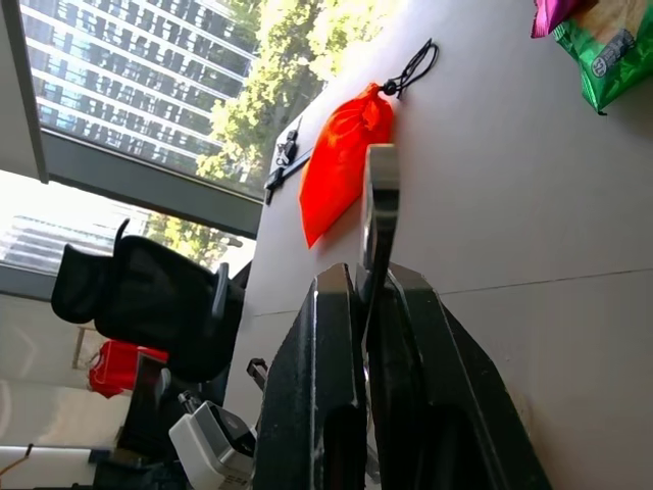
Give the depth of the surface at (401, 319) relative to the camera.
0.071 m

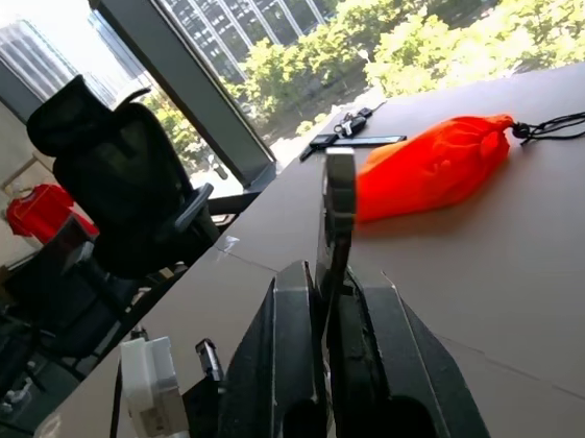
Give the depth of the surface at (507, 192) relative to the camera.
0.412 m

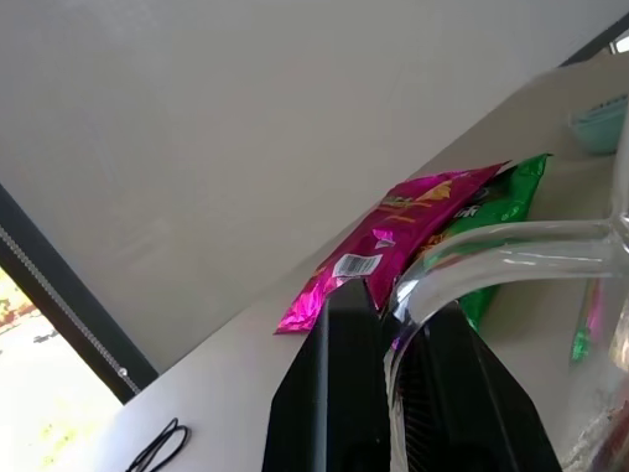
Give the depth of the surface at (326, 346) relative to the camera.
0.070 m

